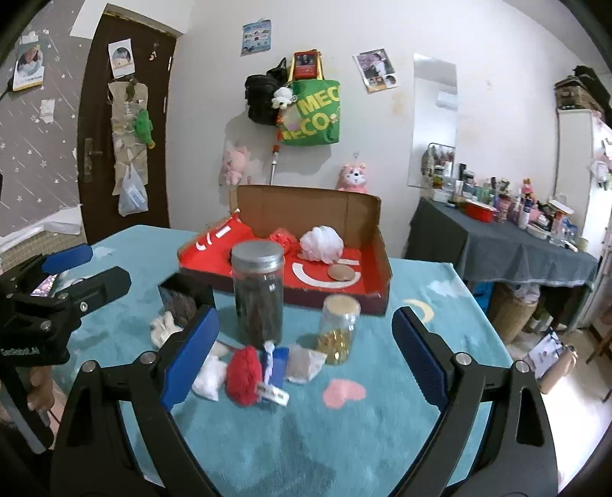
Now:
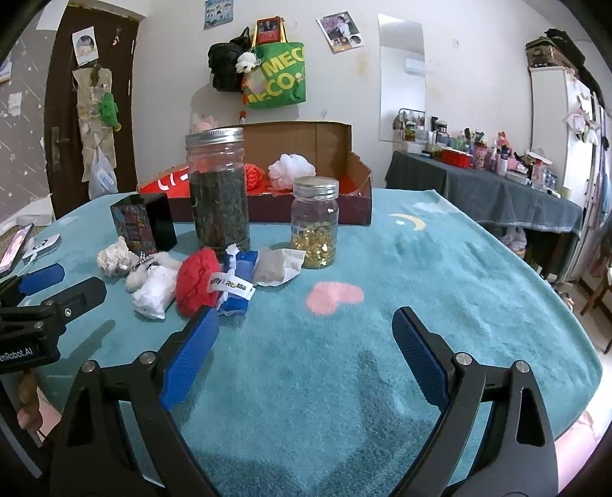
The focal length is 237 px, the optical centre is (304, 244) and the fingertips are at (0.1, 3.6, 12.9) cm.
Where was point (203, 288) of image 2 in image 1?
[251, 389]
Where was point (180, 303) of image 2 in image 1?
[231, 393]
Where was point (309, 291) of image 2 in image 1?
[326, 387]
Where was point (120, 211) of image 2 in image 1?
[168, 293]
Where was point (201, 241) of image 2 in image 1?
[240, 321]
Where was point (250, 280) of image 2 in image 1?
[283, 377]
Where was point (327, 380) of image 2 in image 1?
[329, 456]
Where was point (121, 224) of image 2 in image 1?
[169, 301]
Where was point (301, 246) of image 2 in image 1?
[324, 344]
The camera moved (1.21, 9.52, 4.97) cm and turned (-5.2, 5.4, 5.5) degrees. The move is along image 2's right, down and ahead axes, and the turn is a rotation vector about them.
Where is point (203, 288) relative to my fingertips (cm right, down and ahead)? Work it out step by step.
In image 1: (251, 389)
Lens distortion: too large to triangulate
Depth by eye: about 14.3 cm
Right of the camera: about -6.6 cm
Down from the camera: about 2.9 cm
Offset = (right, down, depth) - fingertips = (-6.6, 2.9, 14.3) - (0.1, 3.6, 12.9) = (-6.7, -0.7, 1.4) cm
Between the fingers? no
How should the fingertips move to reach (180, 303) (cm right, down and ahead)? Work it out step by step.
In image 1: (231, 393)
Lens distortion: too large to triangulate
Depth by eye: about 14.6 cm
Right of the camera: about -8.7 cm
Down from the camera: about 4.2 cm
Offset = (right, down, depth) - fingertips = (-8.7, 4.2, 14.6) - (0.1, 3.6, 12.9) = (-8.8, 0.6, 1.7) cm
Between the fingers? no
